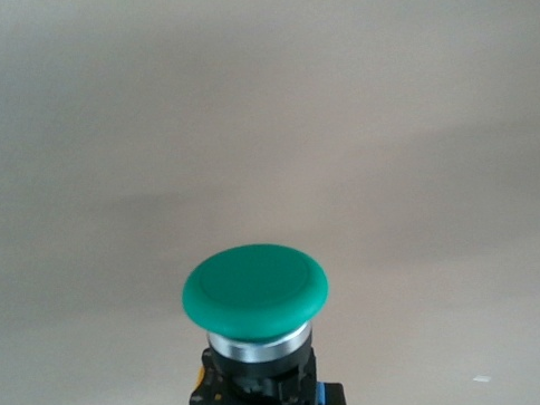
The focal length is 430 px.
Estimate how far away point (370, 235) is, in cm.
24.7
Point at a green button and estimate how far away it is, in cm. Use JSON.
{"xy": [253, 291], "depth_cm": 11.1}
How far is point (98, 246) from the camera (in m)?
0.24
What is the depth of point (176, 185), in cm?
22.3
